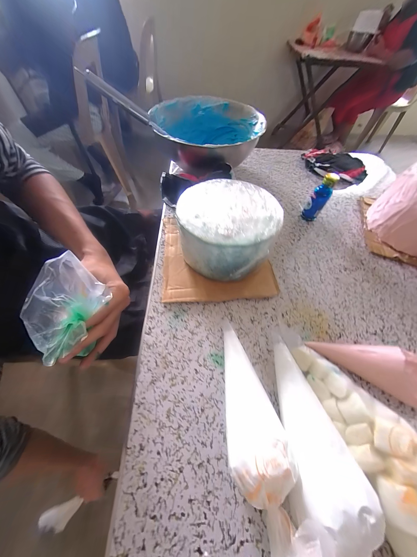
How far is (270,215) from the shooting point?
0.818ft

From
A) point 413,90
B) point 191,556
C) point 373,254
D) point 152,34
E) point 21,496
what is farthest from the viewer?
point 413,90

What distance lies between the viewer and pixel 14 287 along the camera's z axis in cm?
33.7

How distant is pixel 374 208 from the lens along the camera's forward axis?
36.2 cm

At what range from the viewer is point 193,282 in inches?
11.18

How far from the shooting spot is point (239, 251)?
22.7cm

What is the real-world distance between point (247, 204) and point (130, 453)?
320 millimetres

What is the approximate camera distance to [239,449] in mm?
161

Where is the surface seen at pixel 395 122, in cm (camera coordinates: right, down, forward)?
(176.6, -146.8, 174.9)

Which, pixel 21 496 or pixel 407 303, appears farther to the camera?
pixel 21 496

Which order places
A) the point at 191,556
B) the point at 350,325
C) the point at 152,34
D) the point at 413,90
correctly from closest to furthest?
the point at 191,556 < the point at 350,325 < the point at 152,34 < the point at 413,90

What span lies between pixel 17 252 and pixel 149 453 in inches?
15.57

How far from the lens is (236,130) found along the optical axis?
46.1 centimetres

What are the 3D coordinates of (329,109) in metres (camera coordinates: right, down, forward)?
(1.051, -1.466, 1.613)

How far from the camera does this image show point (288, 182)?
44.8cm

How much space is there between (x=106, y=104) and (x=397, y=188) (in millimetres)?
1487

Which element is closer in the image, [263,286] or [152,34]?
[263,286]

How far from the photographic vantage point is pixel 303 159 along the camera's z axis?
1.624 ft

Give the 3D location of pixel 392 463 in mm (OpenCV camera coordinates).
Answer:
(155, 155, 155)

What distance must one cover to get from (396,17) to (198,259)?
2465mm

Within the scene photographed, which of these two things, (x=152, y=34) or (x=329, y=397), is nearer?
(x=329, y=397)

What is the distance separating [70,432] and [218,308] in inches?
31.35

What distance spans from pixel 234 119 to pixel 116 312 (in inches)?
20.01
